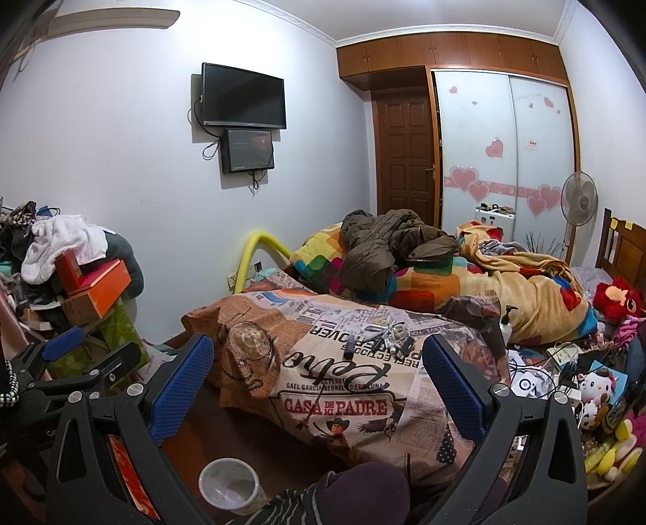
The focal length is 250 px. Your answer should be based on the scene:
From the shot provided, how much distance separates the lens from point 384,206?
3.203 metres

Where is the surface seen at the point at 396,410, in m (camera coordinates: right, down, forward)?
(0.175, 0.308, 0.454)

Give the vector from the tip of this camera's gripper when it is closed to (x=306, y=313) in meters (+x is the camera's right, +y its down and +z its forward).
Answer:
(-0.030, 0.118, 0.686)

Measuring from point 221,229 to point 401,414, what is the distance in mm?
1439

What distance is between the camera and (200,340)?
0.373 feet

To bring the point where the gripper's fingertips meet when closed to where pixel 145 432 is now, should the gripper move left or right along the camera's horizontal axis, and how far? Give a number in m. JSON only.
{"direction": "left", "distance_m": 0.056}

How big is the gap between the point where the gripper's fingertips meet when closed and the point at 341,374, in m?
0.480

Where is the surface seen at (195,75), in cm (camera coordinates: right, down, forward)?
(-73.3, -117.3, 104.9)

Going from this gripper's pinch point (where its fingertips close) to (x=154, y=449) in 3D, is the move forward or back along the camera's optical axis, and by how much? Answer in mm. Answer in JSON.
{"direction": "back", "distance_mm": 82}

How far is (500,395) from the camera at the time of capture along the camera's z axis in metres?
0.066

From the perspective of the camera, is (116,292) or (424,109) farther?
(424,109)

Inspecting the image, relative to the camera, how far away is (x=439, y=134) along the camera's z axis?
1.914m

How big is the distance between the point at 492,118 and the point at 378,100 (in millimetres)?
1603

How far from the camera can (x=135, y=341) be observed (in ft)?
2.375

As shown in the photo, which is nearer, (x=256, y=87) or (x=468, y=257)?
(x=468, y=257)

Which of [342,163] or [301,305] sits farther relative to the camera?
[342,163]

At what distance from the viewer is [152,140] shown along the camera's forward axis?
3.264ft

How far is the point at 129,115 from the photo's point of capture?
2.744 ft

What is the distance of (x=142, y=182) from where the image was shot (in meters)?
1.023

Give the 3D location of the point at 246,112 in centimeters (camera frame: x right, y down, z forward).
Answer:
(-45.0, -100.4, 134.6)

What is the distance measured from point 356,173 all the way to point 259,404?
2.759 m

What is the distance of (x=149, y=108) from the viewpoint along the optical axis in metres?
0.912

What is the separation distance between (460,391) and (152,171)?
146.0cm

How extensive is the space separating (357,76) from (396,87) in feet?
2.073

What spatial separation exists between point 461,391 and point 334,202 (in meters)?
2.562

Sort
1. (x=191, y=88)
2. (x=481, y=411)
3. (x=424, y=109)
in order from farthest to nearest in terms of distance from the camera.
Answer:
(x=424, y=109) > (x=191, y=88) > (x=481, y=411)

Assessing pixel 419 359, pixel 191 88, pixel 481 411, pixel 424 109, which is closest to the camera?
pixel 481 411
